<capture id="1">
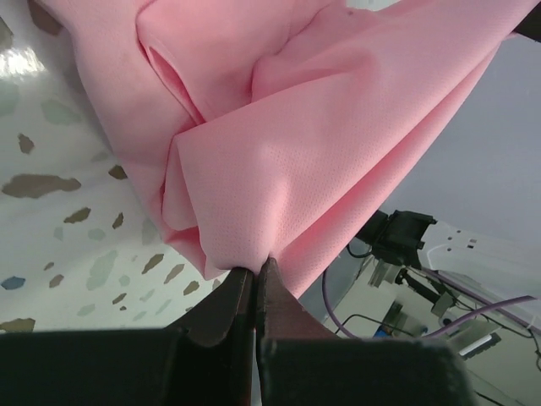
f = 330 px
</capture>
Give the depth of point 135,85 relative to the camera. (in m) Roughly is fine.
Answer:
0.15
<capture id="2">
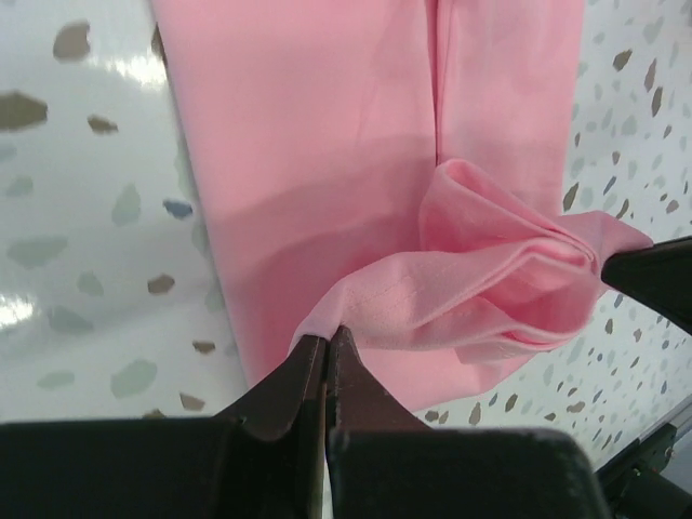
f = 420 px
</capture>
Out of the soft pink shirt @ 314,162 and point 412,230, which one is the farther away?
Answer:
point 412,230
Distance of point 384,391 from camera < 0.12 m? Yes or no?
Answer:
Yes.
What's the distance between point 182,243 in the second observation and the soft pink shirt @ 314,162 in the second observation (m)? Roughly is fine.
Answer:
0.06
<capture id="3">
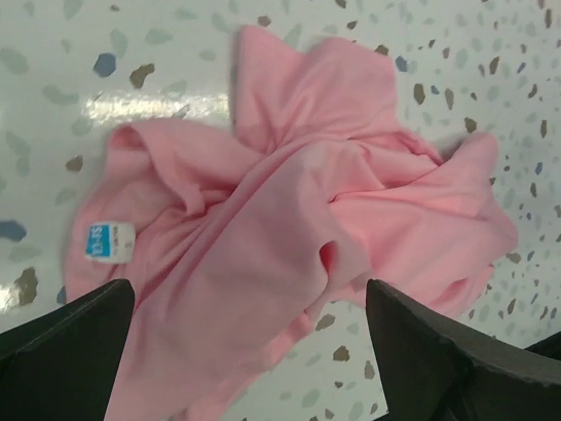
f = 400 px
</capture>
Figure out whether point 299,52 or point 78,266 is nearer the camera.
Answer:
point 78,266
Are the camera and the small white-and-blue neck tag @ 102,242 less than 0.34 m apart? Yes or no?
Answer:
Yes.
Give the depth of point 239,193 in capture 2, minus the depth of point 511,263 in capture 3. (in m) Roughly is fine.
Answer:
-0.30
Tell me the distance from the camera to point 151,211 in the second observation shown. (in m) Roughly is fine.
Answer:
0.16
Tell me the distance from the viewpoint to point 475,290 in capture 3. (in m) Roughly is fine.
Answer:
0.40
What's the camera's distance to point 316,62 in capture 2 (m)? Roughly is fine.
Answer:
0.17
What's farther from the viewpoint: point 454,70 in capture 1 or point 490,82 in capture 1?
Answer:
point 490,82 in capture 1
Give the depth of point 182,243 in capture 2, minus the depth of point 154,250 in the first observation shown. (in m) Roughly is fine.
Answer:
-0.06
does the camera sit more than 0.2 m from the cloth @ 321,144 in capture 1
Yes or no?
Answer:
No.
